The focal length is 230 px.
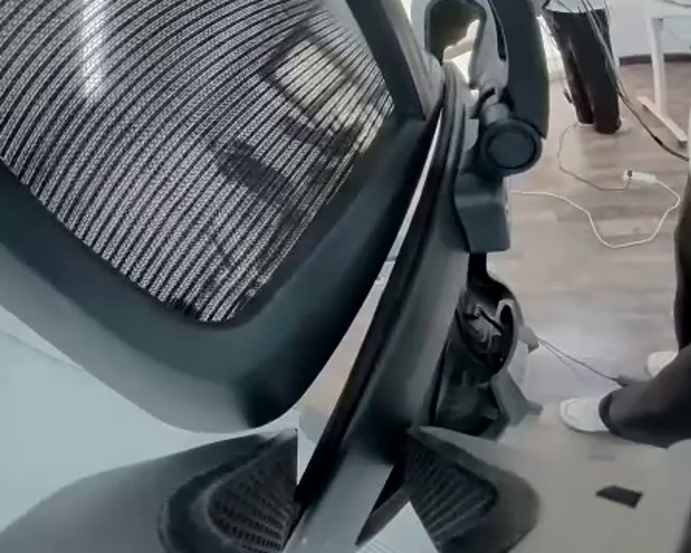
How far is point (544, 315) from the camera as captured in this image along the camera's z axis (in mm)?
870

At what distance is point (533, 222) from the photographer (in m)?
1.115

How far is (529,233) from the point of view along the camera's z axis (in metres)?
1.105

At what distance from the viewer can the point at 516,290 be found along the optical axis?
3.311ft
